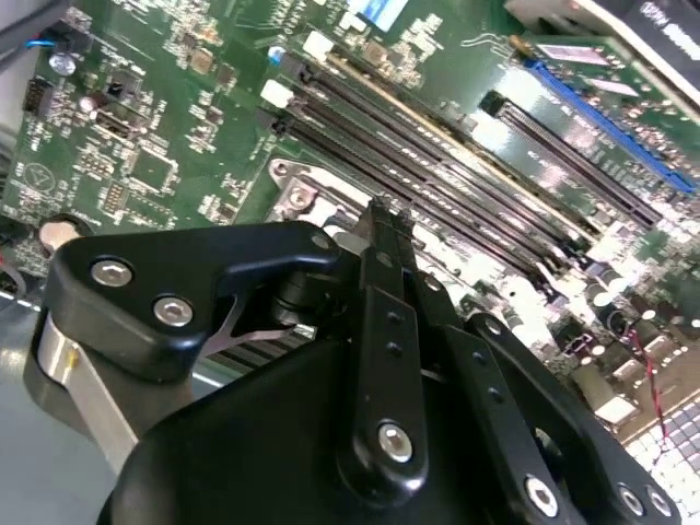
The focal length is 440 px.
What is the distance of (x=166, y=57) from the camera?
6.25 inches

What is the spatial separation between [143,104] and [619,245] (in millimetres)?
214

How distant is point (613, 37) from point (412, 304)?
0.251 feet

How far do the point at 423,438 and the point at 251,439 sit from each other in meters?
0.03

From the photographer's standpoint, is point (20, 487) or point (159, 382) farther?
point (20, 487)

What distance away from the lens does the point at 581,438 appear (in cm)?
8.7

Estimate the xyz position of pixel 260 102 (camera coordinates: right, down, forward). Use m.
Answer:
(-0.034, -0.061, 0.167)

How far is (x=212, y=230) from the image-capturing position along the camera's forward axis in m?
0.10

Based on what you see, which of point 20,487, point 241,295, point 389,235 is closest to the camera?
point 241,295

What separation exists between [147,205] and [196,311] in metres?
0.13

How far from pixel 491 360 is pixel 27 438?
0.28 meters

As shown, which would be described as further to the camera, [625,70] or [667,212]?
[667,212]

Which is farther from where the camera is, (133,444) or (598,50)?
(598,50)

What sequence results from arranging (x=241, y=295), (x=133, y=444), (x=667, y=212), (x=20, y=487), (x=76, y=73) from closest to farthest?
1. (x=133, y=444)
2. (x=241, y=295)
3. (x=76, y=73)
4. (x=667, y=212)
5. (x=20, y=487)

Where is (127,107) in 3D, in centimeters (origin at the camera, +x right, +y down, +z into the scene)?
(-8.5, -5.9, 16.6)

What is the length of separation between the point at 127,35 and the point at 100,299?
0.13 metres

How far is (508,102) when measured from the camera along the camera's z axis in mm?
159

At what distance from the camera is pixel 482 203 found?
0.614 ft

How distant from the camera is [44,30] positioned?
0.14 m

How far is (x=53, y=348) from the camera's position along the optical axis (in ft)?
0.24

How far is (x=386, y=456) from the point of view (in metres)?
0.06

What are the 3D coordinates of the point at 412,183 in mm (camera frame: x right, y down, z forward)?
(27, -32, 181)

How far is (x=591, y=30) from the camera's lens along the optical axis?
0.10 meters
